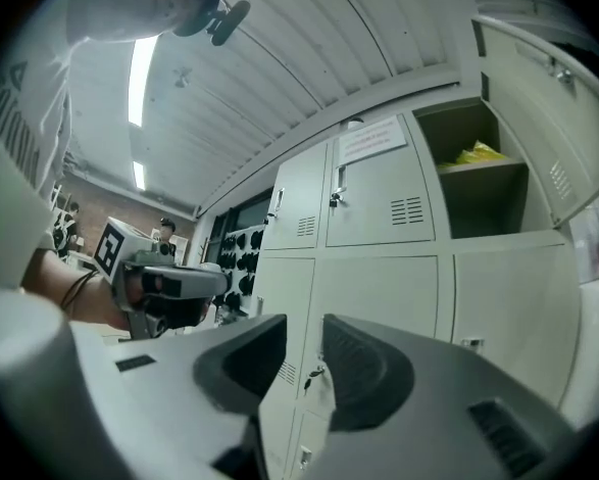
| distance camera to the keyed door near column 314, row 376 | 31.2 centimeters |
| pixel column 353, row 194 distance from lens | 39.9 centimeters |
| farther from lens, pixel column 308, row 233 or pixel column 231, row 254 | Pixel column 231, row 254 |
